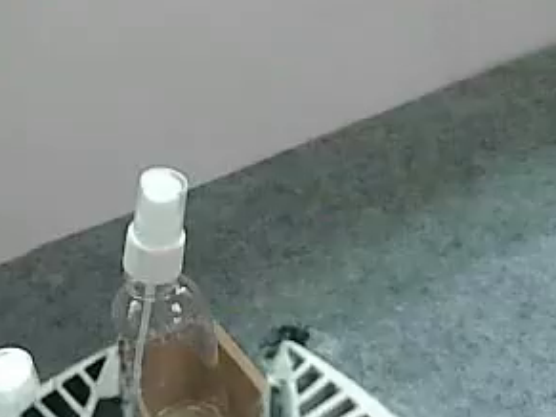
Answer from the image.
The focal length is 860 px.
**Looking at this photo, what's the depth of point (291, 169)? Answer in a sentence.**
In camera coordinates, point (291, 169) has a depth of 58 cm.

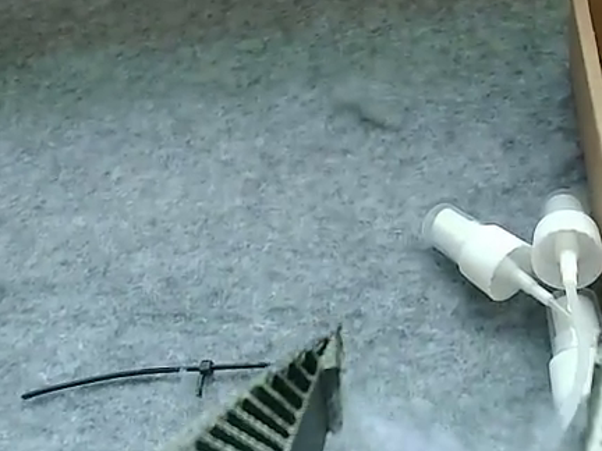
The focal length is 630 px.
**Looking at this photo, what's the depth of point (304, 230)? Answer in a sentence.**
In camera coordinates, point (304, 230) has a depth of 27 cm.

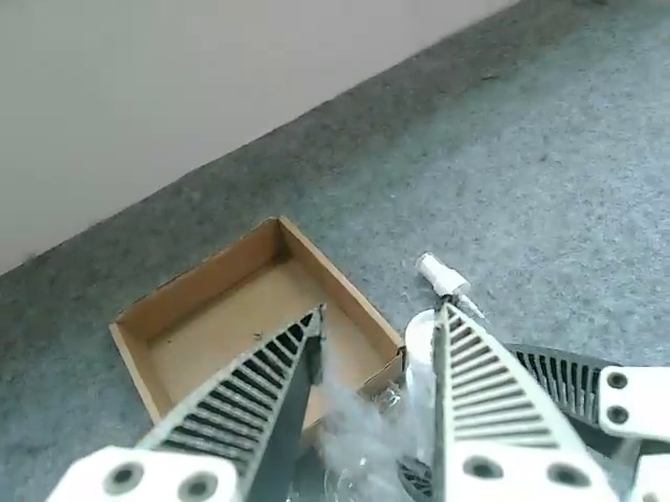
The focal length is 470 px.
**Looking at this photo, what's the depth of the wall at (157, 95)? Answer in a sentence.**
In camera coordinates, the wall at (157, 95) has a depth of 43 cm.

